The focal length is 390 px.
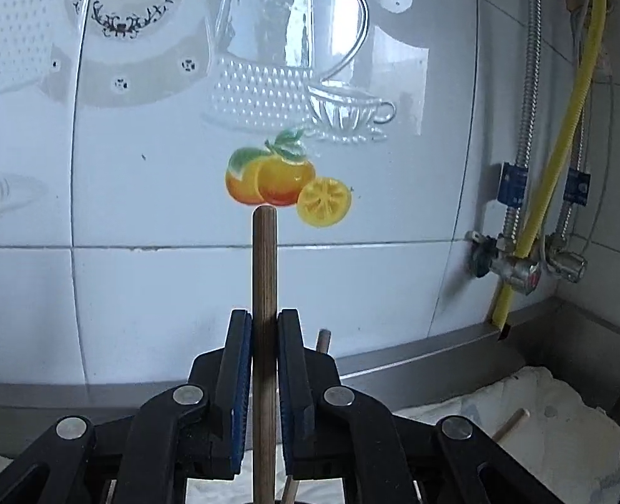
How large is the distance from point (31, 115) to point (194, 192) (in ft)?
0.38

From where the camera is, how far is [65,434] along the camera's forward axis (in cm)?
6.0

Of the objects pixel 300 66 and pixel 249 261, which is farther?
pixel 249 261

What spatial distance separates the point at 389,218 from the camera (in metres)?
0.32

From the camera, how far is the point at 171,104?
21.1 centimetres

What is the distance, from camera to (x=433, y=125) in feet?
1.03

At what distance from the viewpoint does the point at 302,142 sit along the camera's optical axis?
0.26 m

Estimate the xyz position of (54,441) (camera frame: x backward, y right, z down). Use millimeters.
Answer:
(-58, -49, 40)

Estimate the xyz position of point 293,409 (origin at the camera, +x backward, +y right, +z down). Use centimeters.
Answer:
(-7.8, -0.3, 3.4)

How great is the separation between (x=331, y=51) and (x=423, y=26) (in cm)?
10.1

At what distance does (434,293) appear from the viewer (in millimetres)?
384

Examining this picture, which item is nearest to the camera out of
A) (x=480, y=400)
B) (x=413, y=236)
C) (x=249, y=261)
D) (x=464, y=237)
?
(x=249, y=261)

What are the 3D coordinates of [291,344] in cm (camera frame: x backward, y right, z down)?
(-10.2, -0.5, 2.5)

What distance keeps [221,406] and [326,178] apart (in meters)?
0.22

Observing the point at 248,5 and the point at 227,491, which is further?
the point at 227,491

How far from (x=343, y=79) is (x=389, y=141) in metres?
0.07

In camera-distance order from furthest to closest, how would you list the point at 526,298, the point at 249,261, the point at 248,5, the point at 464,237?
the point at 526,298
the point at 464,237
the point at 249,261
the point at 248,5

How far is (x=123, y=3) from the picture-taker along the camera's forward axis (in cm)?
17.4

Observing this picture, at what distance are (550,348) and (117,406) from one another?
2.056 ft

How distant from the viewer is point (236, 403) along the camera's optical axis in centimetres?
8.0

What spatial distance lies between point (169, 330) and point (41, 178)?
13.9 cm

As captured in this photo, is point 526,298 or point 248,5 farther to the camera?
point 526,298

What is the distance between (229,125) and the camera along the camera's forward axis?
9.16 inches
